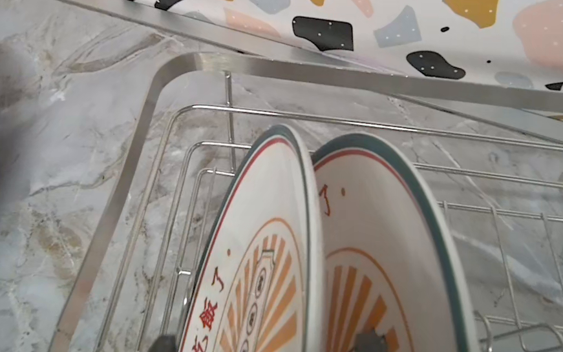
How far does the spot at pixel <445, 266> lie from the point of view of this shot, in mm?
107 millimeters
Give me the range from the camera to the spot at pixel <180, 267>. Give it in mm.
288 millimeters
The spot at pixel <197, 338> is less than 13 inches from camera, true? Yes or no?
Yes
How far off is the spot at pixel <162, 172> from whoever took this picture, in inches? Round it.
13 inches
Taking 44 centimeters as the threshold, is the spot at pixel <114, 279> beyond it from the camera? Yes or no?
No
